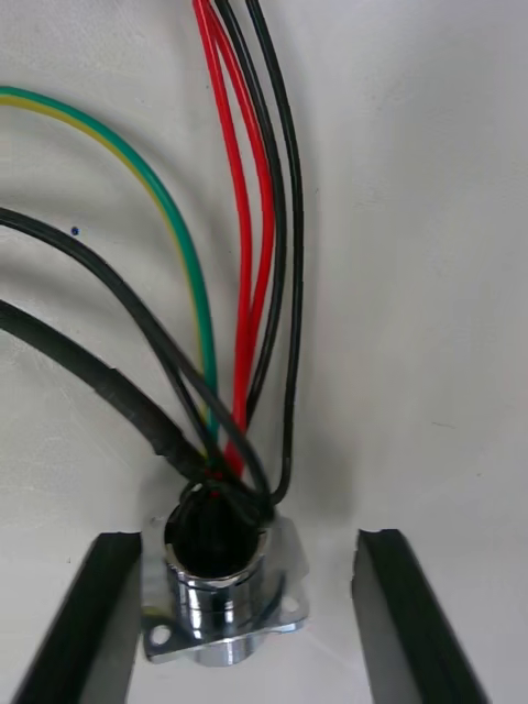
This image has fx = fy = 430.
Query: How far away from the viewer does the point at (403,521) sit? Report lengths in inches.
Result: 4.3 in.
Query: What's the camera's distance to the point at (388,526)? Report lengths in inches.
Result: 4.3 in.
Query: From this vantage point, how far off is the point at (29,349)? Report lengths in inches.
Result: 3.7 in.
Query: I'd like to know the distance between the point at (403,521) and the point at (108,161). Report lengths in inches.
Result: 4.3 in.
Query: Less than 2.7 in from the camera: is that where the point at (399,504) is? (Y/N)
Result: N.
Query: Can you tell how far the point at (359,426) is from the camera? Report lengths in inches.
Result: 4.0 in.
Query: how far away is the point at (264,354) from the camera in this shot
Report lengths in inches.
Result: 3.8 in.
